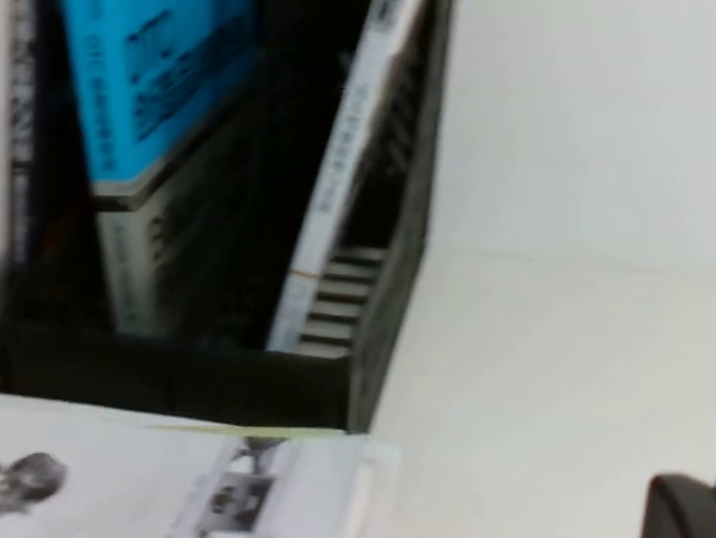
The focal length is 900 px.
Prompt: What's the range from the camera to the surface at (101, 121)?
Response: about 43.2 cm

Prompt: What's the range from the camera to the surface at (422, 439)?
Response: about 48.8 cm

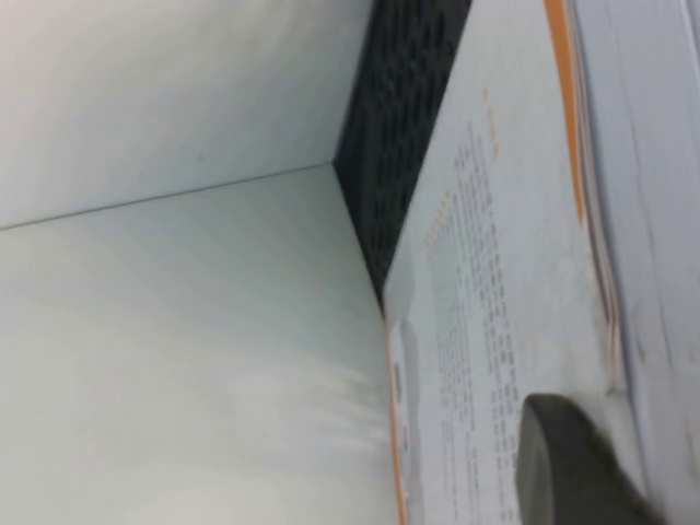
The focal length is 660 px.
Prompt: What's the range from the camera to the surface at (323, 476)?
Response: about 48.7 cm

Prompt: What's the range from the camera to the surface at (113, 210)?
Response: about 53.1 cm

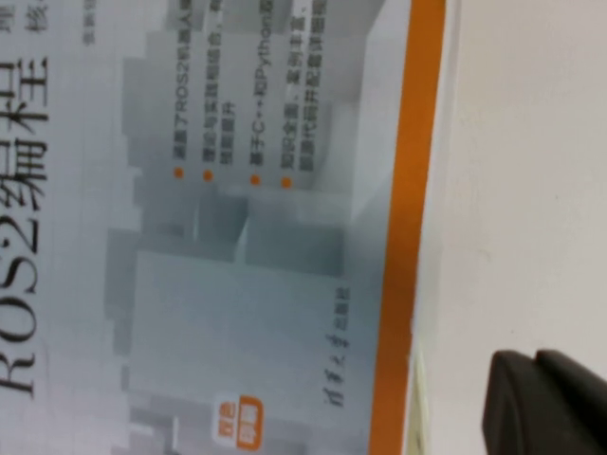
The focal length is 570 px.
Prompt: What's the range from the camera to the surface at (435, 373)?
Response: about 24.6 cm

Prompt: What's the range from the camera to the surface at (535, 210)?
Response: about 23.1 cm

